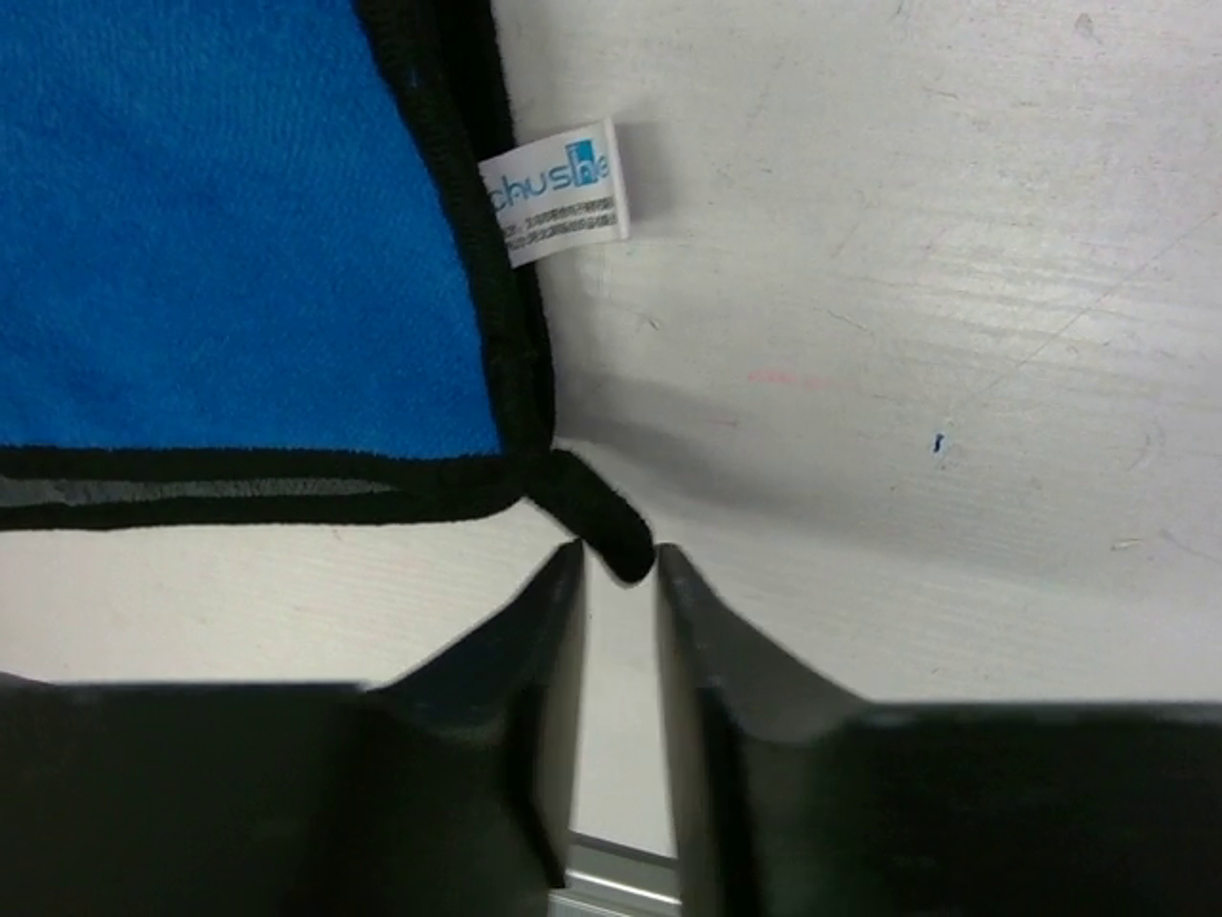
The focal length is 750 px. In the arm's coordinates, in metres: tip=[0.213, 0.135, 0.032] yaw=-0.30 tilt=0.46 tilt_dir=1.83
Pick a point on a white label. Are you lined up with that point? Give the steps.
White label: at (554, 188)
Where the gripper would land: (633, 531)
Gap right in the picture ~ -0.018 m
Gap up in the picture ~ 0.067 m
Picture right, in the arm's axes = (cos(yaw), sin(yaw)) = (cos(-0.30), sin(-0.30)) = (0.955, -0.296)
Picture up, in the arm's axes = (-sin(yaw), cos(yaw)) = (0.296, 0.955)
Move = gap right * picture right + gap up * picture up = -0.018 * (0.955, -0.296) + 0.067 * (0.296, 0.955) = (0.003, 0.069) m
Goal = tip + move = (0.213, 0.135) + (0.003, 0.069) = (0.216, 0.204) m
Length of the move = sqrt(0.003**2 + 0.069**2) = 0.069 m
Lined up (within 0.02 m)? 0.069 >= 0.02, so no
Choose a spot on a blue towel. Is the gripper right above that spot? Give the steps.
Blue towel: at (210, 230)
Where the gripper would land: (633, 531)
Gap right in the picture ~ -0.091 m
Gap up in the picture ~ 0.057 m
Picture right, in the arm's axes = (cos(yaw), sin(yaw)) = (cos(-0.30), sin(-0.30)) = (0.955, -0.296)
Picture up, in the arm's axes = (-sin(yaw), cos(yaw)) = (0.296, 0.955)
Move = gap right * picture right + gap up * picture up = -0.091 * (0.955, -0.296) + 0.057 * (0.296, 0.955) = (-0.070, 0.081) m
Goal = tip + move = (0.213, 0.135) + (-0.070, 0.081) = (0.143, 0.216) m
Length of the move = sqrt((-0.070)**2 + 0.081**2) = 0.107 m
Lined up (within 0.02 m)? 0.107 >= 0.02, so no
